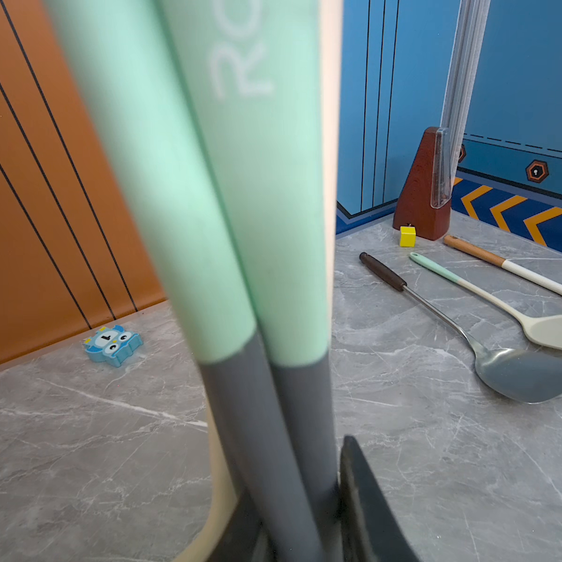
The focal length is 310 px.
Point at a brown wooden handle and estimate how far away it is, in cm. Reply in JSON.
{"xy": [452, 240], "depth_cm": 64.8}
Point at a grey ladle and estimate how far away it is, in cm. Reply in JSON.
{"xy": [527, 375], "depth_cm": 38.3}
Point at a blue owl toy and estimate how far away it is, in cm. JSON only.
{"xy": [112, 344], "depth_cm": 45.3}
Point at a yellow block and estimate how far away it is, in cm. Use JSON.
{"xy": [408, 231], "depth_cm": 65.3}
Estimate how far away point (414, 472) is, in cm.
31.8
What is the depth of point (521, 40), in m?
0.63
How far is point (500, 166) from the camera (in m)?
0.74
